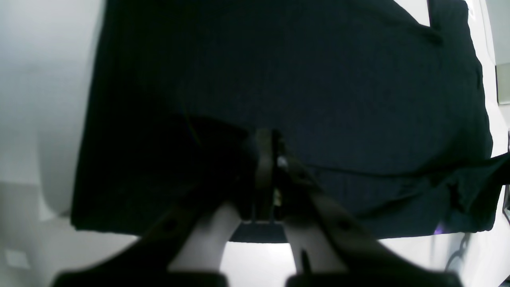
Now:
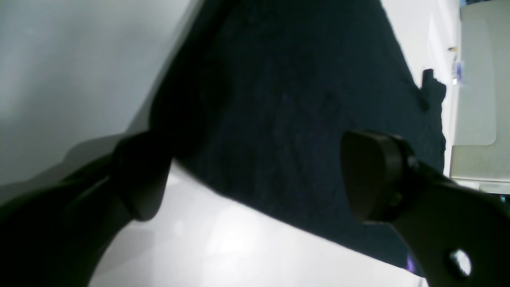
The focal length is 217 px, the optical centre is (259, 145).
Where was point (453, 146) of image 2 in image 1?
[496, 67]
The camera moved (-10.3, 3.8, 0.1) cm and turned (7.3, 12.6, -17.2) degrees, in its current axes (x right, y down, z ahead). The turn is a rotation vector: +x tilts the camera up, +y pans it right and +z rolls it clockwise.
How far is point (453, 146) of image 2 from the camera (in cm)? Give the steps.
In image 1: (496, 67)
Lens distortion: too large to triangulate
Estimated depth ≈ 65.1 cm
